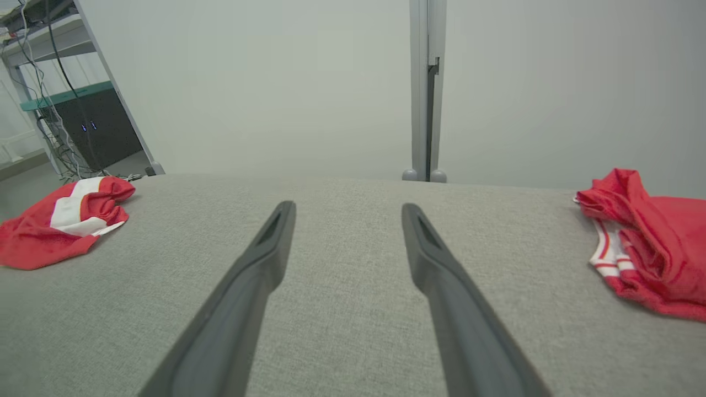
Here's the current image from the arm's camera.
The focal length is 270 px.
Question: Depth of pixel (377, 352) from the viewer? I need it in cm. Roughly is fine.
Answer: ~19 centimeters.

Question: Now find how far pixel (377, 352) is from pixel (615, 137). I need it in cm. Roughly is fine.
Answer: ~63 centimeters.

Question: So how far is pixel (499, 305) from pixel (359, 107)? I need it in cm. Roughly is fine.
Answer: ~55 centimeters.

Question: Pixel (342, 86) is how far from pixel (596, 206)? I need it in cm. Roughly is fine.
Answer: ~54 centimeters.

